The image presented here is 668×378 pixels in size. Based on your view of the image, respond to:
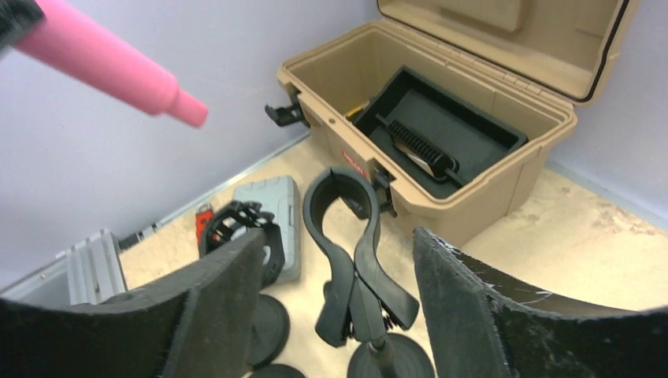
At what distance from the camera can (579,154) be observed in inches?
21.98

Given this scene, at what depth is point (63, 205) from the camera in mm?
617

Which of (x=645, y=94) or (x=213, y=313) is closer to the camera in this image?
(x=213, y=313)

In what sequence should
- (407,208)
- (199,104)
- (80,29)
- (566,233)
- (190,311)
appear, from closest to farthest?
(190,311), (80,29), (199,104), (407,208), (566,233)

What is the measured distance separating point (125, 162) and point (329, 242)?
0.603 meters

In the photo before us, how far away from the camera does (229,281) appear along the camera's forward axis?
9.2 centimetres

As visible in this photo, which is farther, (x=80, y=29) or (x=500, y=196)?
(x=500, y=196)

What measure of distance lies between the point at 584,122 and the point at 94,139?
2.626 ft

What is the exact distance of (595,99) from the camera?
0.400 m

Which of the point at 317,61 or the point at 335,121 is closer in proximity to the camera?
the point at 335,121

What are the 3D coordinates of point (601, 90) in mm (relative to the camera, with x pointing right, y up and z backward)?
(304, 121, -393)

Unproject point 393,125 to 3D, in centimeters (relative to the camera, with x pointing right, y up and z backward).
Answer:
(9.3, 12.0, -60.4)

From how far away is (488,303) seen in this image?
0.076 meters

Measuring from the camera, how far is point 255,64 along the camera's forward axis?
2.192ft

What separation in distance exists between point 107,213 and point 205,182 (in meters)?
0.195

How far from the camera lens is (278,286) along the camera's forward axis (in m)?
0.541

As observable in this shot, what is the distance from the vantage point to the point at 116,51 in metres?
0.187

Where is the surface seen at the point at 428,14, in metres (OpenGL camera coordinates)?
(0.155, 0.317, -0.602)

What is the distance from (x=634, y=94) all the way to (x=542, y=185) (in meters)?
0.180

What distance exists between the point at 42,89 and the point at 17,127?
0.072 m

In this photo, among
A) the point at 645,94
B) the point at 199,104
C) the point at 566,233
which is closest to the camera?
the point at 199,104

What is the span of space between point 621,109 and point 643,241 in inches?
7.40

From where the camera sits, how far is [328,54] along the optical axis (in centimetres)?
66.1
